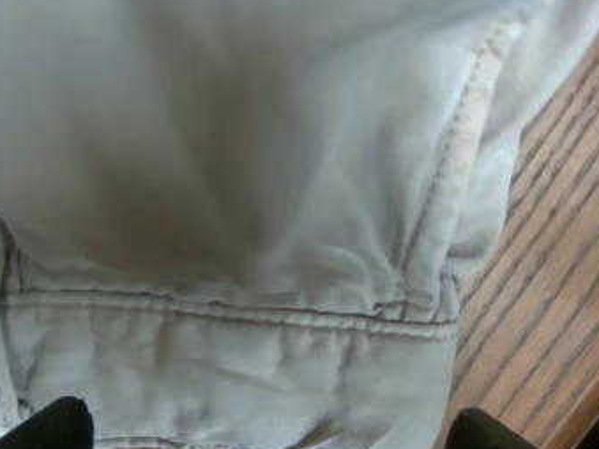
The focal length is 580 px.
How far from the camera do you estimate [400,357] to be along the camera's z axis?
13.4 cm

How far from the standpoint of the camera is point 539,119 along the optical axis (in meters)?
0.141

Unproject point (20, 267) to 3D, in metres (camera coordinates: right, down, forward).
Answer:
(-0.063, 0.010, 0.126)

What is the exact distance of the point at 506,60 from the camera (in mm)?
124

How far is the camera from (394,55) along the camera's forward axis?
0.119 metres

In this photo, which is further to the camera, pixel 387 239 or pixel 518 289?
pixel 518 289

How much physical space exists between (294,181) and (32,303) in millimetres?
65

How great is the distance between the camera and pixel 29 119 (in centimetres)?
11.8

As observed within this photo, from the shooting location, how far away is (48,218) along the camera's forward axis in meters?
0.124

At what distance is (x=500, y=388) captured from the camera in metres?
0.168

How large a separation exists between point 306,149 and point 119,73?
0.139 ft

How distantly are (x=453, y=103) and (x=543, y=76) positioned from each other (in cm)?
2.4

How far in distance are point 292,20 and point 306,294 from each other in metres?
0.059

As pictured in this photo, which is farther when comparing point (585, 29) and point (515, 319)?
point (515, 319)

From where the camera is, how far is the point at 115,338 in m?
0.131

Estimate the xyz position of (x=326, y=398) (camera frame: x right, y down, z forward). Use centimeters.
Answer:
(0.6, 4.2, 13.7)

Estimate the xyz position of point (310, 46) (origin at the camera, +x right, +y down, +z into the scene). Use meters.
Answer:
(0.002, -0.037, 0.119)

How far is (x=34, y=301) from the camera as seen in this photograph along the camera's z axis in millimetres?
127

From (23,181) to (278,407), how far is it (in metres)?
0.078

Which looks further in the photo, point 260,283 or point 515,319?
point 515,319
